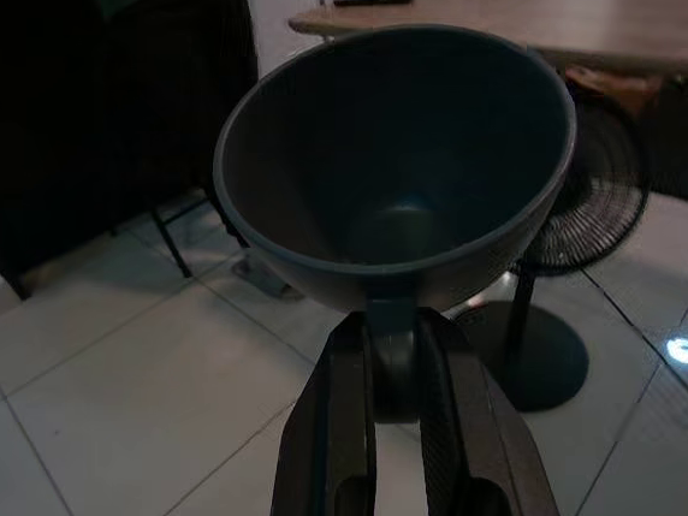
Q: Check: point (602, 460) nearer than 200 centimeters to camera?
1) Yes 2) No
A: 1)
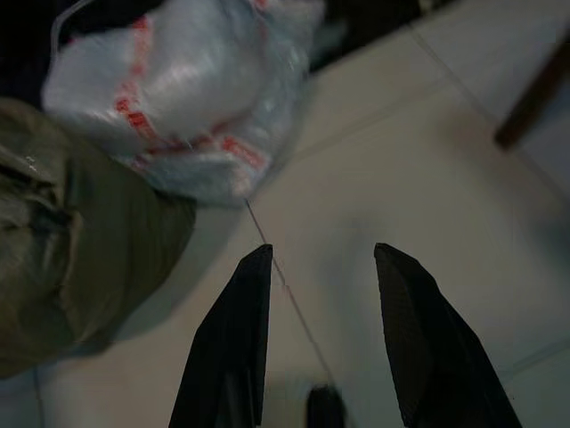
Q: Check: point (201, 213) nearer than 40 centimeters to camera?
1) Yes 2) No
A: 2)
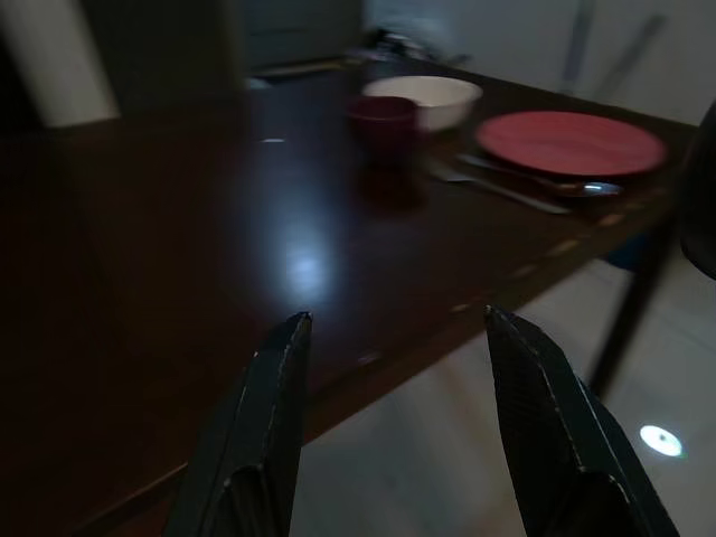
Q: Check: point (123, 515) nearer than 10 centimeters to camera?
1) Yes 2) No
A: 2)
